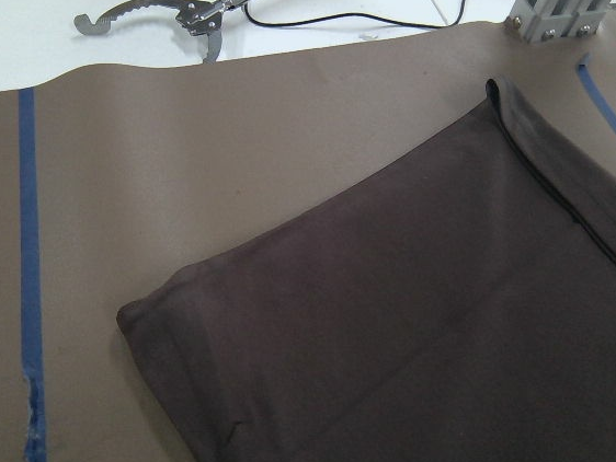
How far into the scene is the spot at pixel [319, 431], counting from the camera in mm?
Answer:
248
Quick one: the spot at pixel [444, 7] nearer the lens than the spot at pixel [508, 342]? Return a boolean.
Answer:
False
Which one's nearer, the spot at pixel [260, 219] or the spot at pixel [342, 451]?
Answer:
spot at pixel [342, 451]
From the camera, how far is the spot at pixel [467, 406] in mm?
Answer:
259
